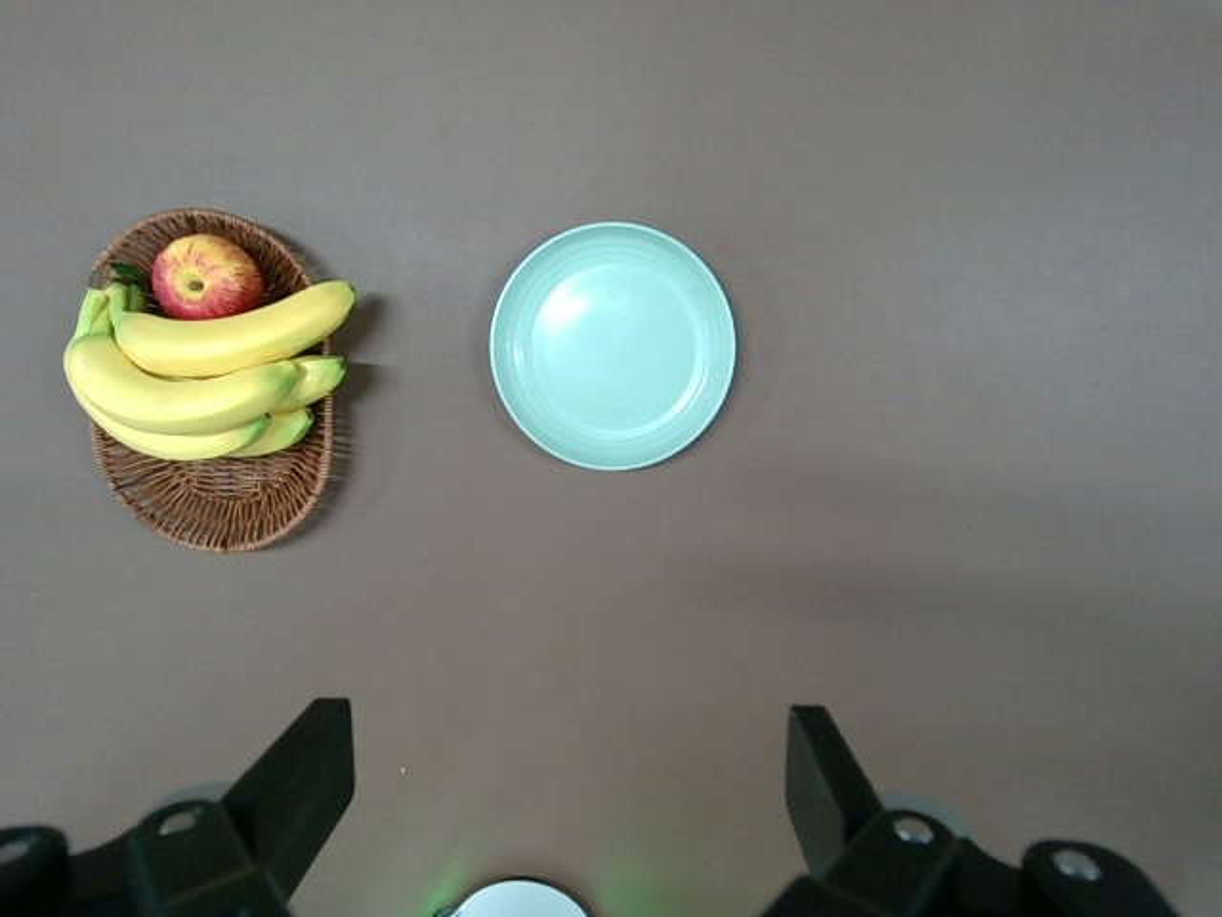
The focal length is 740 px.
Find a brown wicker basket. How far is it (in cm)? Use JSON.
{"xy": [210, 501], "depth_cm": 64.0}
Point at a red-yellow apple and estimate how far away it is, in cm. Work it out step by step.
Position in the image: (207, 279)
Endpoints: (208, 235), (208, 318)
Span in the image = 318 - 235 = 83 px
Real span: about 6.1 cm
Depth = focal length * real span / span in the image = 740 * 6.1 / 83 = 54.4 cm
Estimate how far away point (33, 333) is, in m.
0.628
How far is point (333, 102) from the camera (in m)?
0.593
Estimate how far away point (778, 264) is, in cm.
60.8
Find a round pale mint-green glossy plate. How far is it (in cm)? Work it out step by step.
Position in the image: (613, 346)
Endpoints: (612, 222), (612, 470)
Span in the image = 470 - 222 = 248 px
Real span: about 19.9 cm
Depth = focal length * real span / span in the image = 740 * 19.9 / 248 = 59.4 cm
